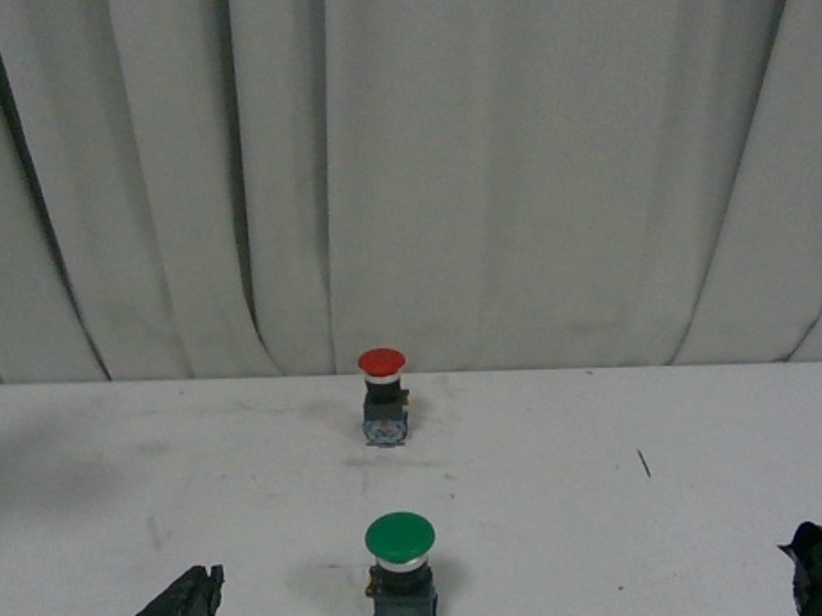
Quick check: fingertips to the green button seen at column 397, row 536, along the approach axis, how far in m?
Around 0.223 m to go.

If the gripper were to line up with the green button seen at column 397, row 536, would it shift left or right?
Left, as far as I can tell.

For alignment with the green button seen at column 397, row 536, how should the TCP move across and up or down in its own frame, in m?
The gripper should go 0.021 m to the left and 0.182 m down.

